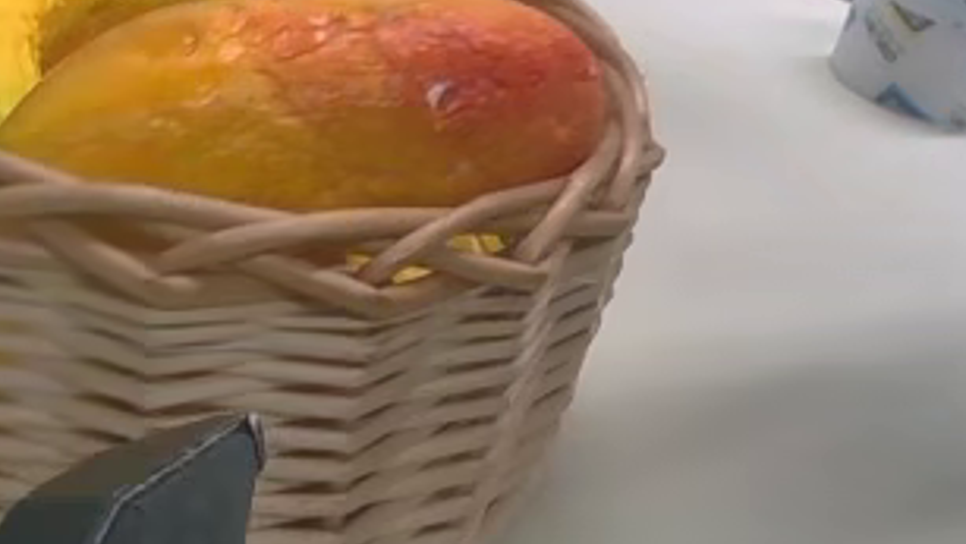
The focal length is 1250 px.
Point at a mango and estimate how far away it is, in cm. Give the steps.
Location: (316, 95)
Edges: (26, 95), (605, 95)
Apparent span = 605 - 26 = 579 px
Real span ≈ 10.3 cm
Distance = focal length × real span / apparent span = 1250 × 10.3 / 579 = 22.2 cm
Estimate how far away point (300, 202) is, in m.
0.207
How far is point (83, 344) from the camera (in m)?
0.184
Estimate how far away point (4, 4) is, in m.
0.236
